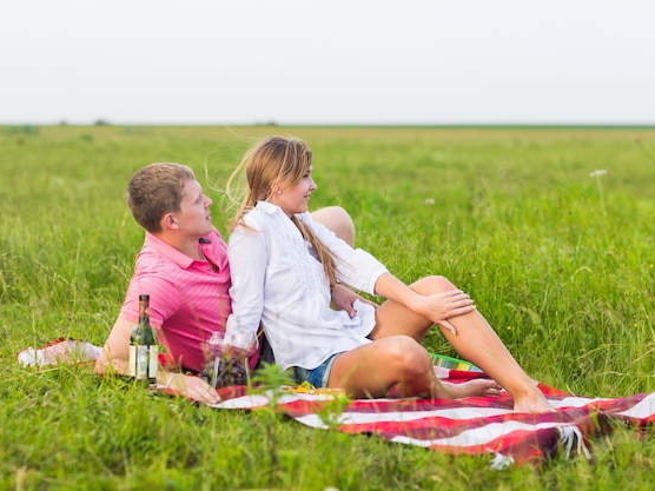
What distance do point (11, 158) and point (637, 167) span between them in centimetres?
1701

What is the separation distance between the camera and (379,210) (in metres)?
8.29

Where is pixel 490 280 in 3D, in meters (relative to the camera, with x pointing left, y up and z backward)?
(-1.02, -0.22, -5.43)

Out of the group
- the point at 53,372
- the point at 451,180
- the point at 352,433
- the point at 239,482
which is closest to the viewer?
the point at 239,482

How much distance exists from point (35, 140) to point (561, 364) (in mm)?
33116

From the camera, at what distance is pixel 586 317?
5.17m

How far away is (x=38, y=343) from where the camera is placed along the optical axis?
16.1ft

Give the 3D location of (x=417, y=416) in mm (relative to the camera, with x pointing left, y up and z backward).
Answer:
(-392, -744, -3763)

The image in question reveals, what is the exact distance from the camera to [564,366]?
495cm

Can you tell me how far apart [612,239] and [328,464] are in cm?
459

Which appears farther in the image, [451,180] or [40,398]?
[451,180]

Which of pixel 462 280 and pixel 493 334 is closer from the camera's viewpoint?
pixel 493 334

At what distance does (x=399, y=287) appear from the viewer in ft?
13.7

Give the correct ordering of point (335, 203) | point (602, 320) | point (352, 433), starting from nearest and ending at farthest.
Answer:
1. point (352, 433)
2. point (602, 320)
3. point (335, 203)

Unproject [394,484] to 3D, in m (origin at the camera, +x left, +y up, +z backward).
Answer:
(-0.24, -0.86, -3.12)

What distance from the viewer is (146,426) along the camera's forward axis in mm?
3274

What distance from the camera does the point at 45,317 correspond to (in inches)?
214

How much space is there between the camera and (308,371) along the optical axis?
4.19 metres

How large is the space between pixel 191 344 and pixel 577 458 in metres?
1.91

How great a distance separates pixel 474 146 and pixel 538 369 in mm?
36103

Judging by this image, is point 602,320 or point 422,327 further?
point 602,320

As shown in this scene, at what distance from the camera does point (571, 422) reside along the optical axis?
366cm

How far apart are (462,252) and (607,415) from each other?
94.9 inches
